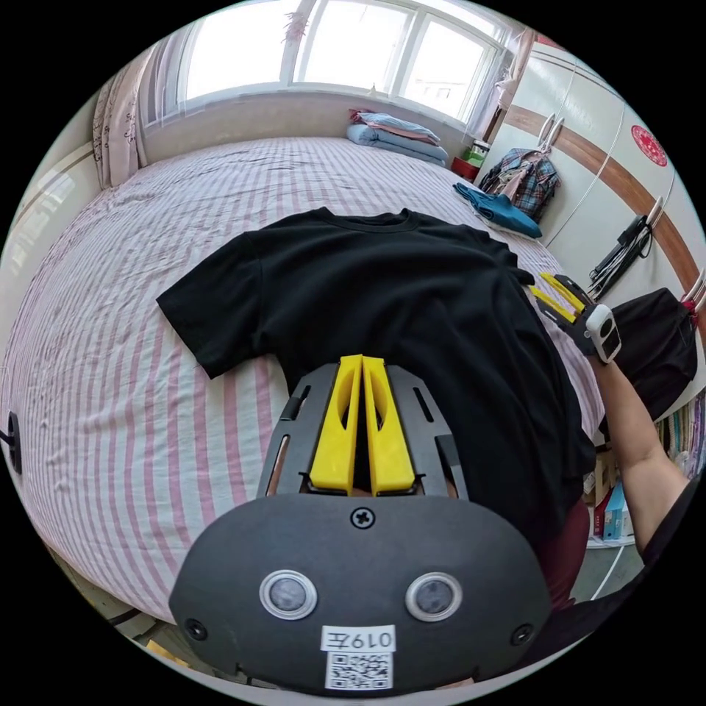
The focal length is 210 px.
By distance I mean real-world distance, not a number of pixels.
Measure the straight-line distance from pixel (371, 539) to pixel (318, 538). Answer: Approximately 0.014 m
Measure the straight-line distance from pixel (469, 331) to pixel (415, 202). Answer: Approximately 0.526 m
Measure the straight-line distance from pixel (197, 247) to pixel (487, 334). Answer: Approximately 0.580 m
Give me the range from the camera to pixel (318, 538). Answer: Approximately 0.041 m
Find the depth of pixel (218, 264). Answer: Approximately 0.277 m
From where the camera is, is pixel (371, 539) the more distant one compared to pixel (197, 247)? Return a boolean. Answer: False
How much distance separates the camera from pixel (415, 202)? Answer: Approximately 0.551 m
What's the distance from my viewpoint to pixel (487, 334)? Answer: Approximately 0.304 m
